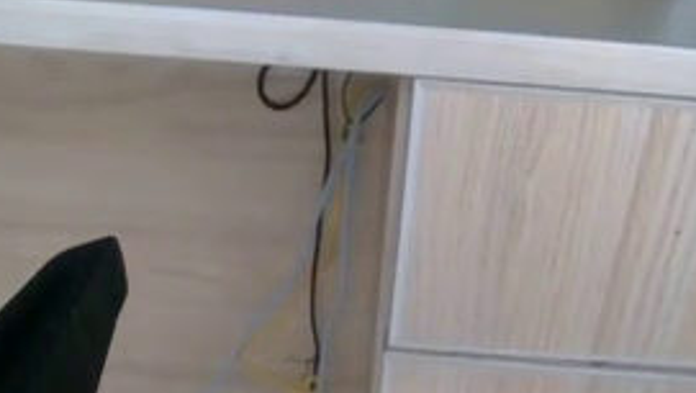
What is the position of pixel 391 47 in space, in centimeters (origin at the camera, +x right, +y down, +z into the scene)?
(1.5, -5.1, 30.1)

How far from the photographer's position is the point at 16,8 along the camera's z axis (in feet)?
1.004

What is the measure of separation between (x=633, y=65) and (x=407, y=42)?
80 mm

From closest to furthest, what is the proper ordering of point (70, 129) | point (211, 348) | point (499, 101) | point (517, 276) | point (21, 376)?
point (21, 376), point (499, 101), point (517, 276), point (70, 129), point (211, 348)

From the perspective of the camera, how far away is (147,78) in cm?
82.5

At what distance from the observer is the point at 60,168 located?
0.877 metres

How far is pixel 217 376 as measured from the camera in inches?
39.29

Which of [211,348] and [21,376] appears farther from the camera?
[211,348]

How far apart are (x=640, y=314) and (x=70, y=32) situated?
25.7cm

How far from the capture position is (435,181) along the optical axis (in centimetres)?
33.3

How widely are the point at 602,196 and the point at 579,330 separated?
0.232 feet

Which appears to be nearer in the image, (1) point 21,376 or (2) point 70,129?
(1) point 21,376

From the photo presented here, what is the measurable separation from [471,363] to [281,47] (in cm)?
17.3

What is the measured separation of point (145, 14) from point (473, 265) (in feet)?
0.531

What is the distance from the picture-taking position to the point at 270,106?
0.823 meters

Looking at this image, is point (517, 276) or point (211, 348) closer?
point (517, 276)

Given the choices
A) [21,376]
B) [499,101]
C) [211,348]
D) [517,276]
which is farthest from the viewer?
[211,348]

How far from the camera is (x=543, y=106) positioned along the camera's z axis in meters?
0.313

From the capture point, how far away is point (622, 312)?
36.1cm

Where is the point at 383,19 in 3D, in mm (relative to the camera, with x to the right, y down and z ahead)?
(13, -61, 302)

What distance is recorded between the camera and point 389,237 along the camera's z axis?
362mm

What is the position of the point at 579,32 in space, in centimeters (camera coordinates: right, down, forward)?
(8.2, -5.8, 30.3)

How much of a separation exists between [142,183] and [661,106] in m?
0.656
